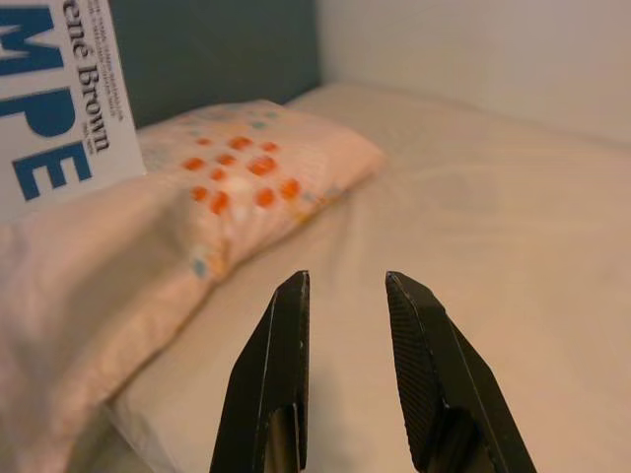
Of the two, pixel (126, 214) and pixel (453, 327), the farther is pixel (126, 214).
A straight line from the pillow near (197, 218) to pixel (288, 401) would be 44 centimetres long.
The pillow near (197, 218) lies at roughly 49 centimetres from the camera.
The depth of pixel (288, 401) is 7 centimetres.
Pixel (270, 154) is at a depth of 56 centimetres.
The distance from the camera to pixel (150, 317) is 45 centimetres.
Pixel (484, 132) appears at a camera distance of 78 centimetres.
